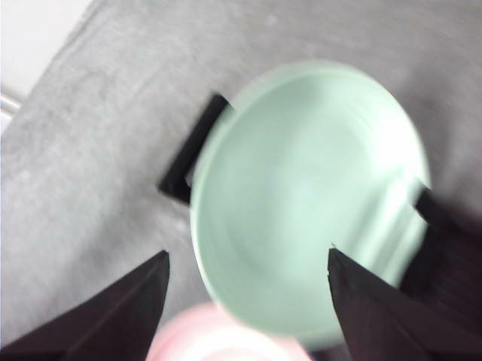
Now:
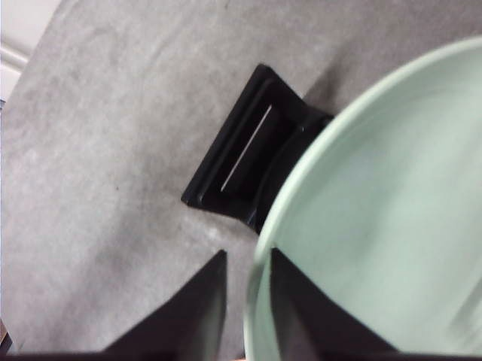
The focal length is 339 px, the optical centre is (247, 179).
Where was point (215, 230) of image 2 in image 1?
[182, 225]
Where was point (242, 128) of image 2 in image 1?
[200, 137]
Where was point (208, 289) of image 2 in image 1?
on the gripper
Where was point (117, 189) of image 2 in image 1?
[102, 198]
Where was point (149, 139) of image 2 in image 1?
[130, 157]
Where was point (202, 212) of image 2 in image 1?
[172, 210]
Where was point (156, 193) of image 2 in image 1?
[134, 199]
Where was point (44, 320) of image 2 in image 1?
[28, 316]
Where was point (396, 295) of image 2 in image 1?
[295, 235]
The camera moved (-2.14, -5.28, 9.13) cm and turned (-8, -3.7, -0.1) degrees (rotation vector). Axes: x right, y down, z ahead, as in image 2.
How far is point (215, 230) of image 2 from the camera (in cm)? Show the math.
Match in image 1: (182, 225)
Lens distortion: small
Corrected for the turn = (182, 225) rotated by (8, 3.7, 0.1) degrees = (205, 177)
Shift in y = 177 - 230 = -53 px
Pixels from centre = 177 - 179 = -2 px
Depth = (focal length × move down - pixels from centre × move ahead) / shift = (339 × (-5.28) - (-2) × 9.13) / (-53) = (-1789.92 - (-18.26)) / (-53) = -1771.66 / (-53) = 33.4 cm
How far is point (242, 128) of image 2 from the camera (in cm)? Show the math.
Match in image 1: (200, 137)
Lens distortion: small
Corrected for the turn = (200, 137) rotated by (8, 3.7, 0.1) degrees = (221, 88)
Shift in y = 88 - 128 = -40 px
Pixels from centre = 88 - 179 = -91 px
Depth = (focal length × move down - pixels from centre × move ahead) / shift = (339 × (-5.28) - (-91) × 9.13) / (-40) = (-1789.92 - (-830.83)) / (-40) = -959.09 / (-40) = 24.0 cm
